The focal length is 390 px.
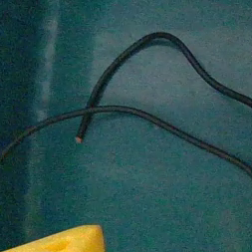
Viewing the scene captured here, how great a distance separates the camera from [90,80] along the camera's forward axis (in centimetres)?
21.2

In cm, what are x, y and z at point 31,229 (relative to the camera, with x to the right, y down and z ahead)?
(-4.7, 5.2, 21.3)

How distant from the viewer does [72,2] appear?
21.9 cm

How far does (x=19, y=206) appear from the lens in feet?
0.698

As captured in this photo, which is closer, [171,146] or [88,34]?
[171,146]

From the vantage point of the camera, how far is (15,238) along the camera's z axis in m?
0.210

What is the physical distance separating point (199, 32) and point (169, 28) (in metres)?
0.016

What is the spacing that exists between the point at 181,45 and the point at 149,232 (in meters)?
0.092

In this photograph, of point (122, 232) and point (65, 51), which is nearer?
point (122, 232)

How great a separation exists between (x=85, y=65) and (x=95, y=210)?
0.076m

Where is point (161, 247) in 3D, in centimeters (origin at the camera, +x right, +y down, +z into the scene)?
(1.7, 5.7, 18.9)

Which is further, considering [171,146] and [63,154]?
[63,154]

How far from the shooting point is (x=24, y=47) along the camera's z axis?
0.712 feet

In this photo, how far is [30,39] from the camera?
8.63 inches

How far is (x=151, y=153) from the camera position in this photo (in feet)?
0.638

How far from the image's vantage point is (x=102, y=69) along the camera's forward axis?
0.209 metres

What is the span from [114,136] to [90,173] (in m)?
0.023

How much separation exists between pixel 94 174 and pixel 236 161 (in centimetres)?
7.4

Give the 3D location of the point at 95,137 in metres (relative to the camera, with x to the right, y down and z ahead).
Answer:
(-0.015, 0.006, 0.208)

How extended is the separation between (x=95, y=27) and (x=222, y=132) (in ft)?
0.293

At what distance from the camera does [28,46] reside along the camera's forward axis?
21.9 cm
